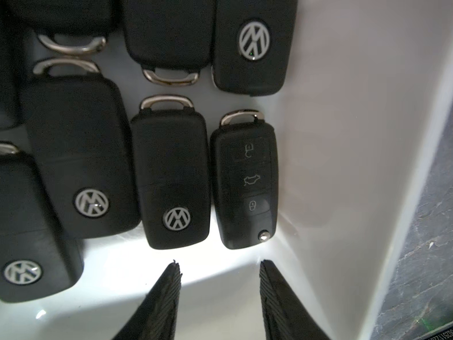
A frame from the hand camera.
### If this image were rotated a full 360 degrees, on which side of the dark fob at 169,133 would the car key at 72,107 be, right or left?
Left.

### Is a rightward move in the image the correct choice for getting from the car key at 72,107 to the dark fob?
Yes.

